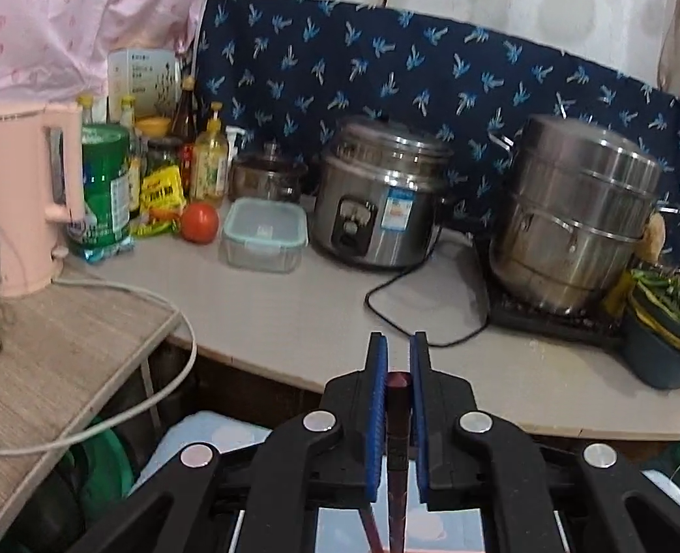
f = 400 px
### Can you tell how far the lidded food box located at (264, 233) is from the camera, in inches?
Roughly 26.4in.

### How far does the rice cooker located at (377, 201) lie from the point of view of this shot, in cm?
Roughly 67.5cm.

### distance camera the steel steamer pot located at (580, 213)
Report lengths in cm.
Roughly 53.9cm.

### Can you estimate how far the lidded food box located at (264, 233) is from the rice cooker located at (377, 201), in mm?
Roughly 201mm.

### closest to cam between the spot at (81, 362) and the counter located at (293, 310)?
The spot at (81, 362).

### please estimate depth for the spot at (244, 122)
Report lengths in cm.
Roughly 99.6cm.

